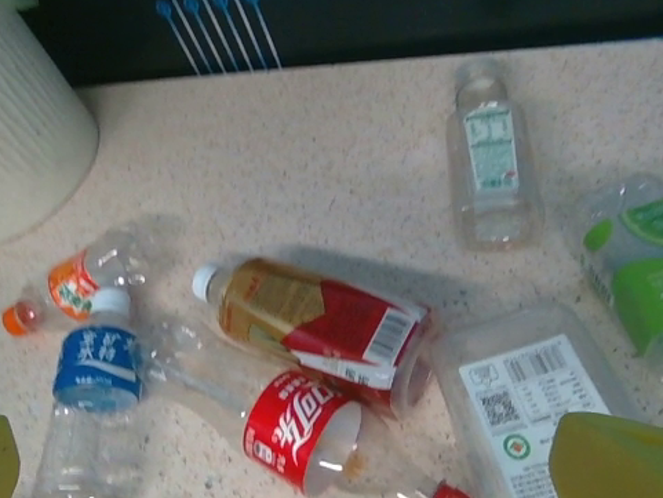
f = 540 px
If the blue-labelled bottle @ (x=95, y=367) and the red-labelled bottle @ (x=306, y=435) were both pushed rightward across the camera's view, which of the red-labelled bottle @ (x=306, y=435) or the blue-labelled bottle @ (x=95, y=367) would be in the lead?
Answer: the red-labelled bottle
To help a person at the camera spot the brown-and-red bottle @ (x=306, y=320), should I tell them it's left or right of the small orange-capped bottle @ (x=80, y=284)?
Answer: right
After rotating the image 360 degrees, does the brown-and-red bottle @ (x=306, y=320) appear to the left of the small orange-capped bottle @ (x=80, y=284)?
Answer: no
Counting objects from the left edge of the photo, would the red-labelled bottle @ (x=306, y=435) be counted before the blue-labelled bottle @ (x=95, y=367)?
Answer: no
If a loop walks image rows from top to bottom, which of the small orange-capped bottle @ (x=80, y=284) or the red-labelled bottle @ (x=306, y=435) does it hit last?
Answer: the red-labelled bottle
